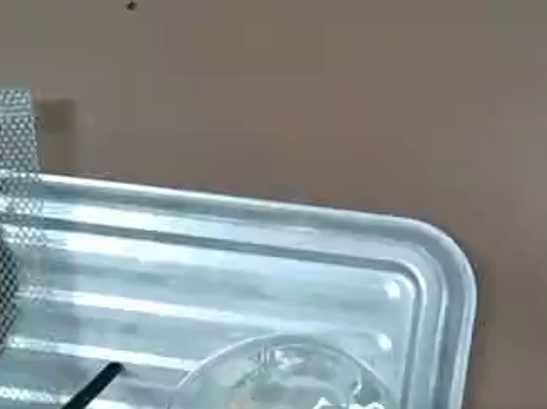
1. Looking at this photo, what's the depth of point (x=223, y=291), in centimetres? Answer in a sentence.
The camera sees point (x=223, y=291) at a depth of 23.8 cm.
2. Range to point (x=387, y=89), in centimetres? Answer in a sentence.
Relative to the camera, point (x=387, y=89) sits at a depth of 23.7 cm.
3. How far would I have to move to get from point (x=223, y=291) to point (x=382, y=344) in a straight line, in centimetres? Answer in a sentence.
The distance of point (x=223, y=291) from point (x=382, y=344) is about 6.1 cm.
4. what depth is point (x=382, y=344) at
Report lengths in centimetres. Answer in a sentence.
The z-distance from the camera to point (x=382, y=344) is 23.2 cm.
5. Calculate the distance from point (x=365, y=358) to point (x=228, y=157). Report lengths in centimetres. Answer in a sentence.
The Euclidean distance from point (x=365, y=358) to point (x=228, y=157) measures 8.9 cm.
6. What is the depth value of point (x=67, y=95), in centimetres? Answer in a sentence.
In camera coordinates, point (x=67, y=95) has a depth of 24.8 cm.
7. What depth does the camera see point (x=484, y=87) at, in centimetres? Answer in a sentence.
Along the camera's viewing axis, point (x=484, y=87) is 23.4 cm out.
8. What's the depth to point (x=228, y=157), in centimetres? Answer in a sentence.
In this image, the depth of point (x=228, y=157) is roughly 24.2 cm.
